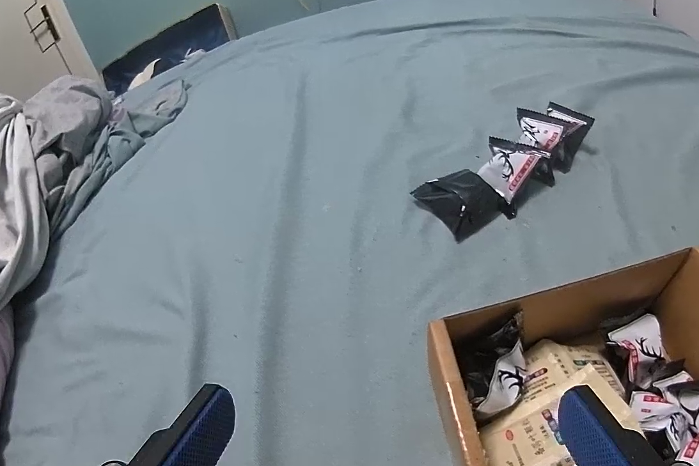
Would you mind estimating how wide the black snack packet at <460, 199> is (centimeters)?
I'd estimate 5.4 cm.
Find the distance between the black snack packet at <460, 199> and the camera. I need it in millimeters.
302 mm, roughly.
